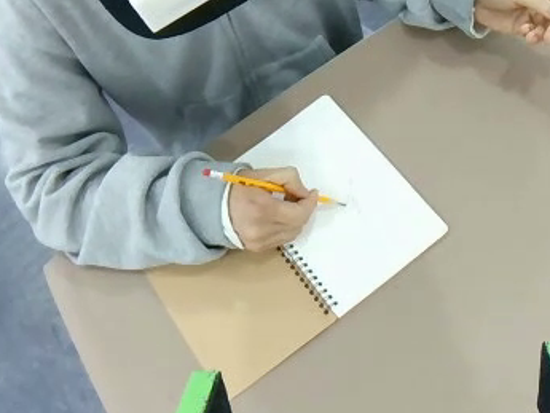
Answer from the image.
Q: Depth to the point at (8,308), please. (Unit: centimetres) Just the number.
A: 166.1
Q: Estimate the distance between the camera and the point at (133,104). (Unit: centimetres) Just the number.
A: 70.1
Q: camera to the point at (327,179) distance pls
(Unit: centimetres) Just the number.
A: 60.3
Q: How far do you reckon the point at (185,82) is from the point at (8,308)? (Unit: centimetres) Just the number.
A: 130.9
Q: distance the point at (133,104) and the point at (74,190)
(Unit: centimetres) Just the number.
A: 16.0
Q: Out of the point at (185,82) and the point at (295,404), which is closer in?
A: point at (295,404)
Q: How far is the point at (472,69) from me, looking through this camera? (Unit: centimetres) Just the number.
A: 60.5
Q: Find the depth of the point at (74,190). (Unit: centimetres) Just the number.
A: 59.1
